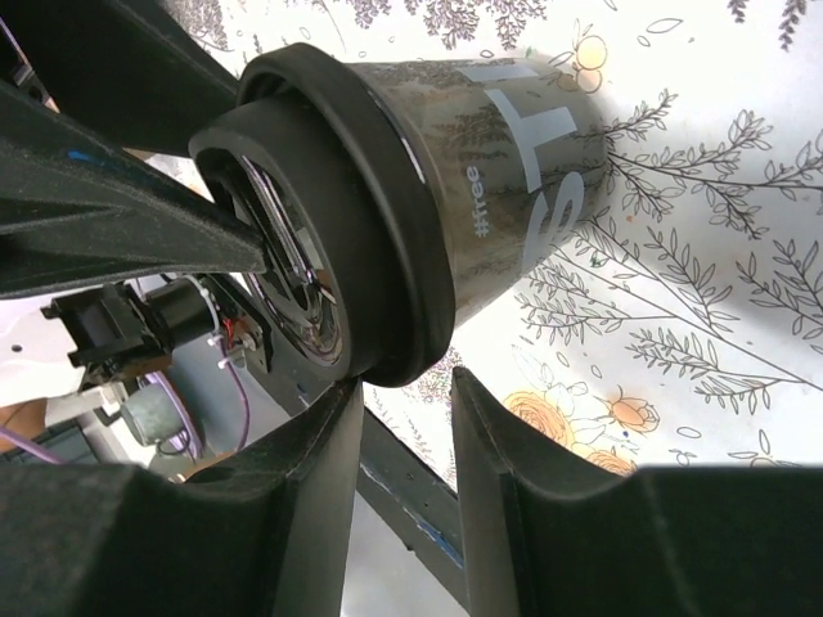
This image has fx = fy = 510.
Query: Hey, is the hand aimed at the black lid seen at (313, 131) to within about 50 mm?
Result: no
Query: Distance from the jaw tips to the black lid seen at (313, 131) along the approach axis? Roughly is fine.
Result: 1 cm
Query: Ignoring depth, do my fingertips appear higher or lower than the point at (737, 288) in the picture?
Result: lower
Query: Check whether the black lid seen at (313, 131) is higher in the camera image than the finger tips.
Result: yes
